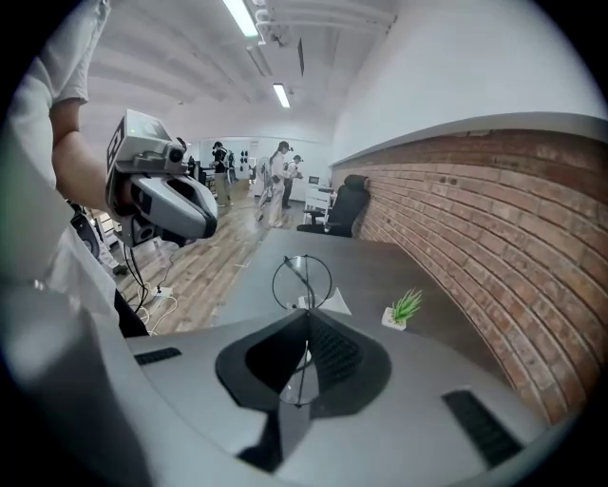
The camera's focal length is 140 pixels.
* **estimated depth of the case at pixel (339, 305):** 34 centimeters
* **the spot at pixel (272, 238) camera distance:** 70 centimeters
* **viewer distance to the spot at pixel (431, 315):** 35 centimeters
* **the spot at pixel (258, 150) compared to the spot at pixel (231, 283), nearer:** the spot at pixel (231, 283)
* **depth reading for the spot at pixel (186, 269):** 135 centimeters
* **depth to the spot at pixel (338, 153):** 282 centimeters
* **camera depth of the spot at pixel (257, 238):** 234 centimeters
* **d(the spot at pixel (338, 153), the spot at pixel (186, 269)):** 338 centimeters
